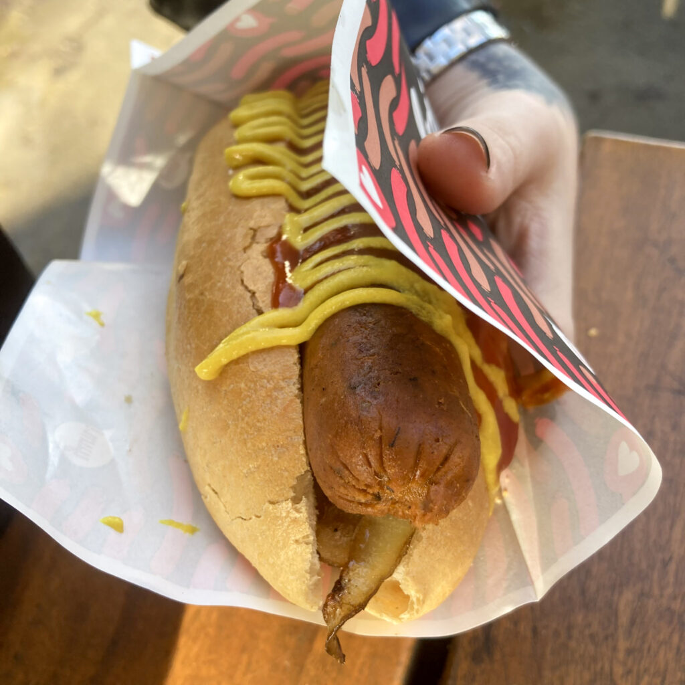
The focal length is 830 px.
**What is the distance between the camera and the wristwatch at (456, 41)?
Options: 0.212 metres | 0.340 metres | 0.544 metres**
0.340 metres

